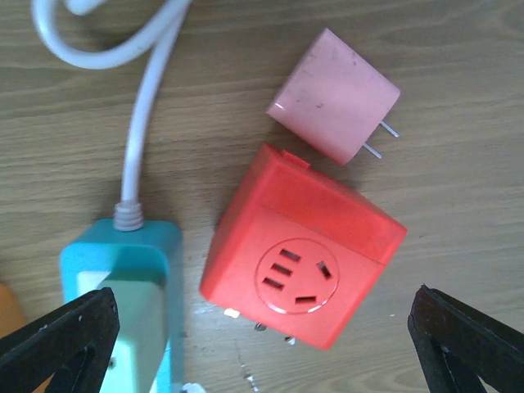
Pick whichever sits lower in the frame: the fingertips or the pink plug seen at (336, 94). the fingertips
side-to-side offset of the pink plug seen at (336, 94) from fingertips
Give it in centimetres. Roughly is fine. right by 3 cm
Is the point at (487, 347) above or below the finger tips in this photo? below
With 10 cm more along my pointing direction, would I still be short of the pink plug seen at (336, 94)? no
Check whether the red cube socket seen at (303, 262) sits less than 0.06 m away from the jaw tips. yes
